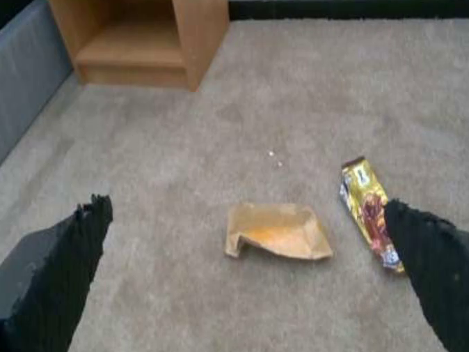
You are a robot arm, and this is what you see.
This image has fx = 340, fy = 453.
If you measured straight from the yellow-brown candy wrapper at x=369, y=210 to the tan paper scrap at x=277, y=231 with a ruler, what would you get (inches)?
7 in
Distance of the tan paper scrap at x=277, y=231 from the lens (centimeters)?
57 cm
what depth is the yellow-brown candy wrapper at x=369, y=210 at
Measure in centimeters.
60 cm
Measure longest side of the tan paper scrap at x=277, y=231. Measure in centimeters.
16 cm
